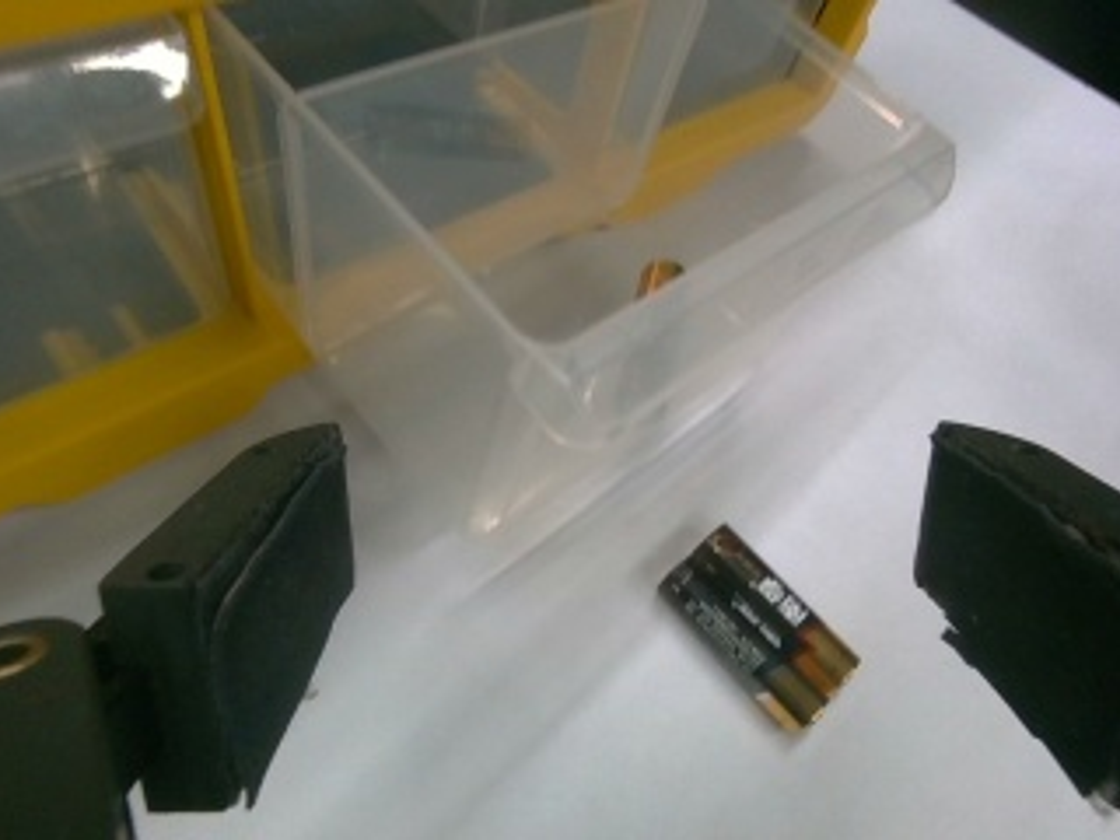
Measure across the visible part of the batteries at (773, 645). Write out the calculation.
True size: about 5.0 cm
Edges: (687, 555), (829, 704)
Size in the image = sqrt((829 - 687)^2 + (704 - 555)^2) = 206 px
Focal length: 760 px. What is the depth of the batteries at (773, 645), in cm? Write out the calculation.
Distance = focal length * true size / size in the image = 760 * 5.0 / 206 = 18.4 cm
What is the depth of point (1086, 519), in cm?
7.1
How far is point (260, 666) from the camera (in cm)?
7.2
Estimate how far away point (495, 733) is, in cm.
17.6
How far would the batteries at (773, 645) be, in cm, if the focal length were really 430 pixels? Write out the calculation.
Distance = focal length * true size / size in the image = 430 * 5.0 / 206 = 10.4 cm
